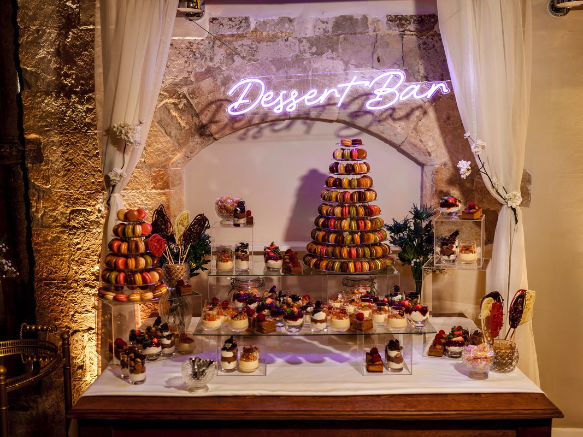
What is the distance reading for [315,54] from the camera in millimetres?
4533

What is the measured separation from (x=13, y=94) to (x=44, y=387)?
254 centimetres

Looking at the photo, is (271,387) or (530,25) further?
(530,25)

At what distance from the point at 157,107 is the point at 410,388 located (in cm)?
297

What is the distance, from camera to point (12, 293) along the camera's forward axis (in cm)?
480

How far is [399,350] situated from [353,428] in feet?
2.01

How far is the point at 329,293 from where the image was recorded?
4206mm

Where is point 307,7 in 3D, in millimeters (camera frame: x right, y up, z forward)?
(137, 1770, 4537)

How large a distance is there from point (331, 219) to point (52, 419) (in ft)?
9.93

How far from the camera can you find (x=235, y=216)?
13.7 ft

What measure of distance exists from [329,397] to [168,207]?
222 cm

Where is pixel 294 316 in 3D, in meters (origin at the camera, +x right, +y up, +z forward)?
(0.02, -0.66, 3.63)

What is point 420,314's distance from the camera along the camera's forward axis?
12.3 ft

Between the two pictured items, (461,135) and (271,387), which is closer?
(271,387)

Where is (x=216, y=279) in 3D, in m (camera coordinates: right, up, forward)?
(-0.59, -0.47, 4.20)

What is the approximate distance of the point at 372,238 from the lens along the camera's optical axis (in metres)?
3.89

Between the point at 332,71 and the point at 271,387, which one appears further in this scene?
the point at 332,71

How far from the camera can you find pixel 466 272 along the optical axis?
4673 mm

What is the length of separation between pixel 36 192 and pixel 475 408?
147 inches

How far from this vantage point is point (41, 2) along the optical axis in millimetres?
4350

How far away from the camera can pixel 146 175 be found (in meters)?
4.61
